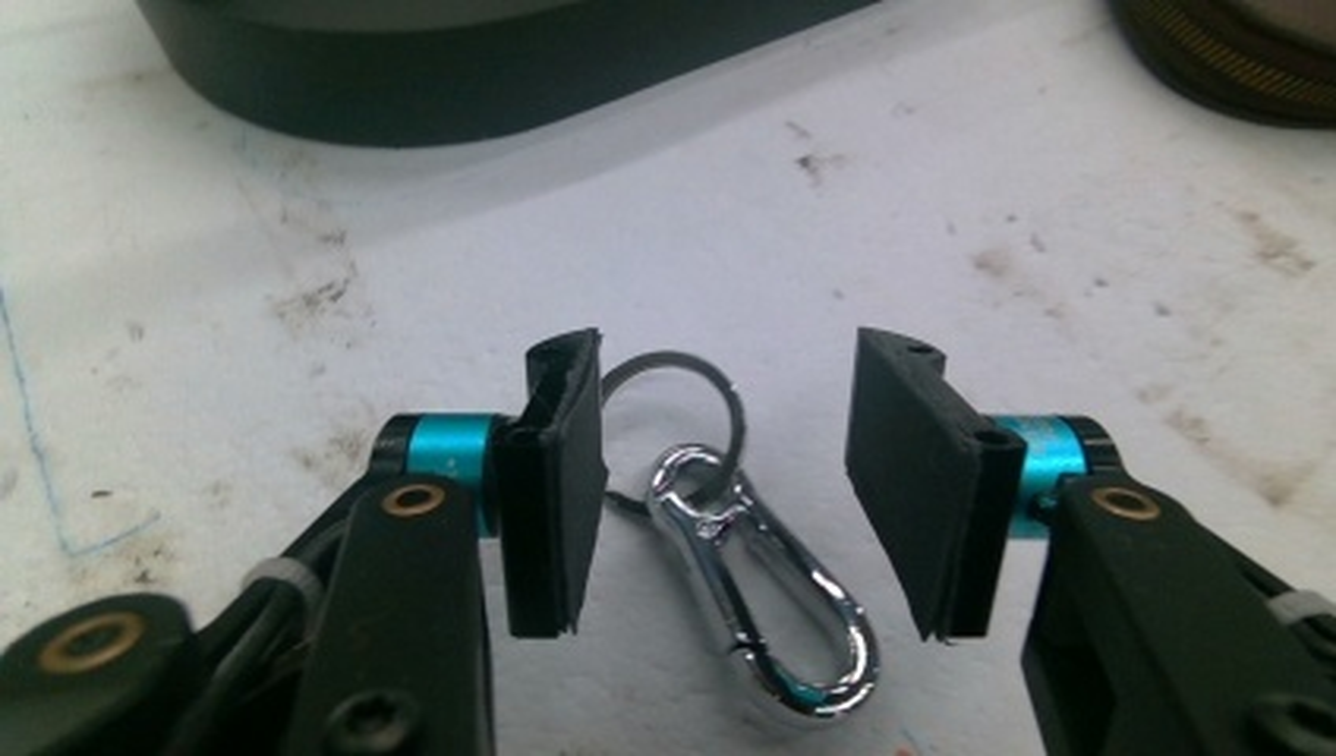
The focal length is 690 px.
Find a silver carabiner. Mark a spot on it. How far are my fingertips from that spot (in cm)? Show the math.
Where the fingertips would meet: pixel (726, 423), depth ≈ 11.4 cm
Silver carabiner: pixel (805, 700), depth ≈ 10.0 cm
Forward = object depth − fingertip depth = 10.0 − 11.4 = -1.4 cm
Right of the fingertips ≈ 1.1 cm
Down from the fingertips ≈ 4.0 cm
Total distance = √(forward² + right² + down²) = √((-1.4)² + 1.1² + 4.0²) = 4.4 cm
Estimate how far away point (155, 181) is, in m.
0.159
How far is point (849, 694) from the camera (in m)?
0.102
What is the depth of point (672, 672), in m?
0.106
